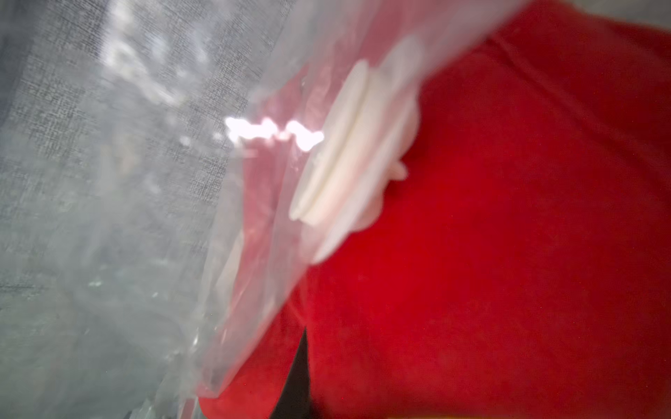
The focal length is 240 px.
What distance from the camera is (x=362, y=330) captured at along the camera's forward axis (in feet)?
0.272

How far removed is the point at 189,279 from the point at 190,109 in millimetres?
360

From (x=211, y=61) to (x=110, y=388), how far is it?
2.325 feet

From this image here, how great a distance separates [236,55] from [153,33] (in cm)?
13.2

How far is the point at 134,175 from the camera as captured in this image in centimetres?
43.2

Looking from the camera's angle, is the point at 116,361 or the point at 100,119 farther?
the point at 116,361

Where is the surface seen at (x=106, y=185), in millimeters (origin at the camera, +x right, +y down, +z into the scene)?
(-390, -30, 415)

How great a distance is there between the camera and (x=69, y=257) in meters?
0.417

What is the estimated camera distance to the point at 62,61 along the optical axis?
1.109 feet

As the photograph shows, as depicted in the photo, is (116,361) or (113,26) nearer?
(113,26)

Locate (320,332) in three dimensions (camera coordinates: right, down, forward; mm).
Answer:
(-2, 42, 81)

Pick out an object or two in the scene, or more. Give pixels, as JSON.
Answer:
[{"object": "red trousers", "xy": [471, 254]}]

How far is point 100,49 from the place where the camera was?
1.164 ft

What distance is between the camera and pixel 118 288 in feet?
1.571

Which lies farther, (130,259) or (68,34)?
(130,259)

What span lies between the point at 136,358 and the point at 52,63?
571mm

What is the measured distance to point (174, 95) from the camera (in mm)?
426

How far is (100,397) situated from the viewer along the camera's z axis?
532 mm
